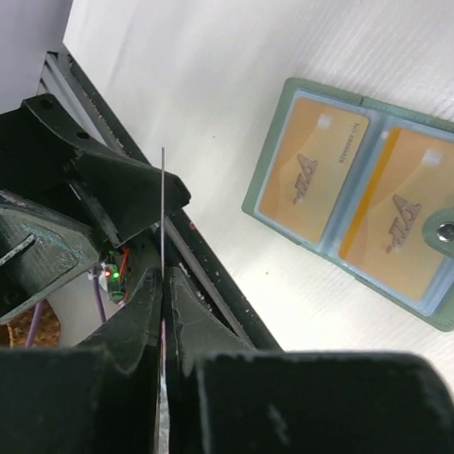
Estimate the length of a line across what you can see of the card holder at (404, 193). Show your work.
True size ~ 10.2 cm
Opposite edges: (368, 286), (428, 116)
Size in the image = sqrt((428 - 368)**2 + (286 - 116)**2) = 180 px
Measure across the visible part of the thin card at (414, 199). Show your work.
True size ~ 8.5 cm
Opposite edges: (372, 277), (447, 142)
Size in the image = sqrt((447 - 372)**2 + (277 - 142)**2) = 154 px
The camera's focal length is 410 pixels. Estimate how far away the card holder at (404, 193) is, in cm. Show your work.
Depth = focal length * true size / size in the image = 410 * 10.2 / 180 = 23.2 cm
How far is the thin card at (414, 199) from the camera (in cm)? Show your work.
Depth = focal length * true size / size in the image = 410 * 8.5 / 154 = 22.6 cm
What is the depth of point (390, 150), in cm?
23.2
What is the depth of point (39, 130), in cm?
23.3
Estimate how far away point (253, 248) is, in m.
0.329
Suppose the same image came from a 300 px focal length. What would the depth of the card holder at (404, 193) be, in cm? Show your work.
Depth = focal length * true size / size in the image = 300 * 10.2 / 180 = 17.0 cm
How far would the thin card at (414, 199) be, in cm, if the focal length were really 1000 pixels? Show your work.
Depth = focal length * true size / size in the image = 1000 * 8.5 / 154 = 55.2 cm
